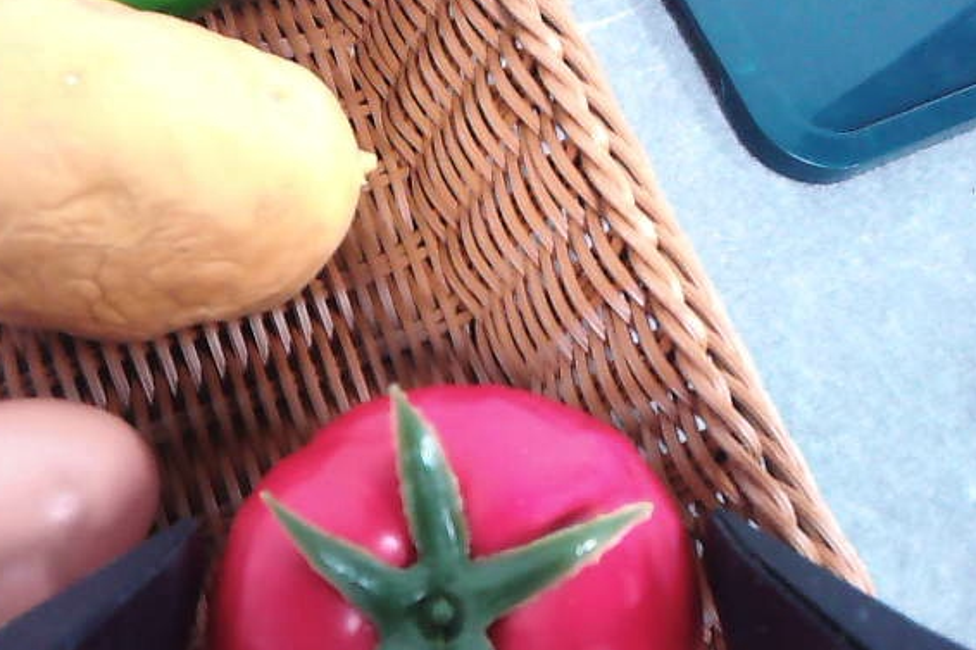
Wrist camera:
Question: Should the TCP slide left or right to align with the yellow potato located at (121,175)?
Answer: Left

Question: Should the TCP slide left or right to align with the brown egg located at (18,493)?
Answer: Left

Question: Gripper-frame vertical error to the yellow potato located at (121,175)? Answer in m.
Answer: 0.051 m up

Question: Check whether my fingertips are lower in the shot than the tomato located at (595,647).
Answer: No

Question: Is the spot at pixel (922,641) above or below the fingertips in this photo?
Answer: Below

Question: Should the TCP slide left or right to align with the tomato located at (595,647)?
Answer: Right

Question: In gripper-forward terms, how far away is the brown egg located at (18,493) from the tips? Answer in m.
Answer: 0.015 m

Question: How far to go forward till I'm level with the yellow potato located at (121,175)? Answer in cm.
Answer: 3.2 cm

